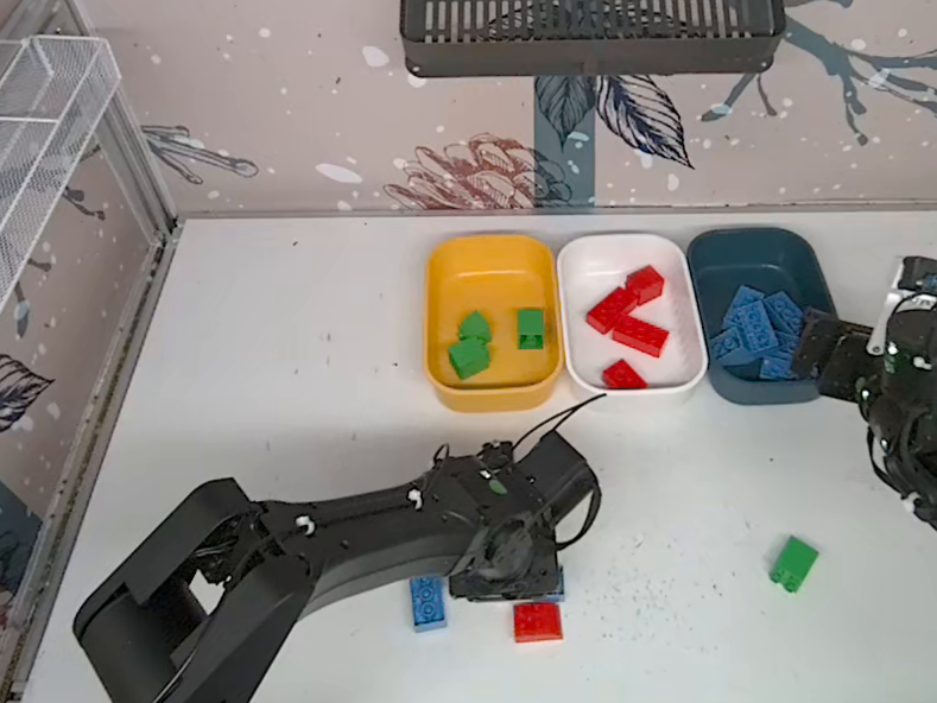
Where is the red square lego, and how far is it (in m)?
(645, 284), 1.115 m
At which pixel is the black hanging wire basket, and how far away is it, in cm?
(706, 20), 107.8 cm
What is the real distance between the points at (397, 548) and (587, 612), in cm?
38.9
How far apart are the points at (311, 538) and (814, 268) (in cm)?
78.0
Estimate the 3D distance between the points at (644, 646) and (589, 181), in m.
0.643
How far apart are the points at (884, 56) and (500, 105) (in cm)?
49.3
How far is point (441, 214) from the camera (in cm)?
126.2
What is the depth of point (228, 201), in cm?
126.4
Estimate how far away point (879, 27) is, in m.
1.070
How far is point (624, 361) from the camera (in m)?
1.046
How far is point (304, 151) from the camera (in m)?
1.209
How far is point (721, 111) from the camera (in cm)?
116.7
